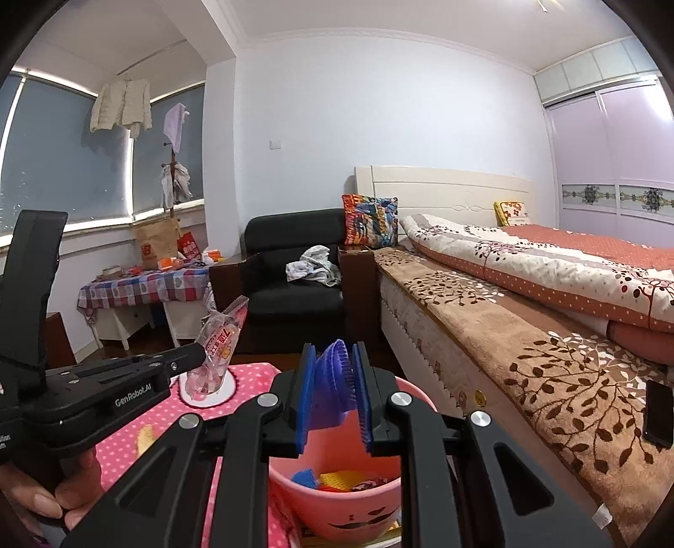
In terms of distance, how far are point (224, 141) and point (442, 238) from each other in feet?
5.726

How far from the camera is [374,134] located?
1.831 m

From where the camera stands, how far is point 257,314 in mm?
1343

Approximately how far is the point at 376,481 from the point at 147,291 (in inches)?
64.48

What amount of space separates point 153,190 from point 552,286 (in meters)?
2.840

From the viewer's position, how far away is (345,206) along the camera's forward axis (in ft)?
5.676

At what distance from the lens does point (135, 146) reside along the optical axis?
1780 mm

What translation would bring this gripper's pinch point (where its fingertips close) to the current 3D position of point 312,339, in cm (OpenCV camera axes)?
(-12.4, 25.6, 128.6)

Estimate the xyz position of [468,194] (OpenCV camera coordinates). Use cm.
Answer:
(109.4, -75.6, 184.0)

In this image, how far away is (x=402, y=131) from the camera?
1825 millimetres

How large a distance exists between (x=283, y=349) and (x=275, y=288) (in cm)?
34.8

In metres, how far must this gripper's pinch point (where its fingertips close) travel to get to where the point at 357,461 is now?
0.366

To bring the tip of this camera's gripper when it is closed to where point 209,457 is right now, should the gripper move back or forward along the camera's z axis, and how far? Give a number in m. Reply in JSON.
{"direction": "back", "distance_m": 0.069}

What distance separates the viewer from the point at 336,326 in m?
1.398

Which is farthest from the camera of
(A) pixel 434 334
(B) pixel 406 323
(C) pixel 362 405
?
(B) pixel 406 323

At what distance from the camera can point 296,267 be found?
60.76 inches

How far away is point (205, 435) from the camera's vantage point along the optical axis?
2.53 inches

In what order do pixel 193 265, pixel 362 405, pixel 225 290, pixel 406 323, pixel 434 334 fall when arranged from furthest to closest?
pixel 193 265 > pixel 225 290 > pixel 406 323 > pixel 434 334 > pixel 362 405

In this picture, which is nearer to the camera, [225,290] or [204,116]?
[225,290]

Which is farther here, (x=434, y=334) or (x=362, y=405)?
(x=434, y=334)

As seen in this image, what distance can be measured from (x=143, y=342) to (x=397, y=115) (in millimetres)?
2750

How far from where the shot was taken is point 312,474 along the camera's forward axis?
37.4 centimetres

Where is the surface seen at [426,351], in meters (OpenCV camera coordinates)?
(0.286, 0.202, 0.756)

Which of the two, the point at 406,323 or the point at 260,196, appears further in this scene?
the point at 260,196

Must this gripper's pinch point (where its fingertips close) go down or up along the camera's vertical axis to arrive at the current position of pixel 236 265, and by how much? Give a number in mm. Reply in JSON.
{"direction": "up", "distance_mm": 149}

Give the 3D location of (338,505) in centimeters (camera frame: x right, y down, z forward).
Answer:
(0.3, 20.6, 18.0)

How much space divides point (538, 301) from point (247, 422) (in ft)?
2.422
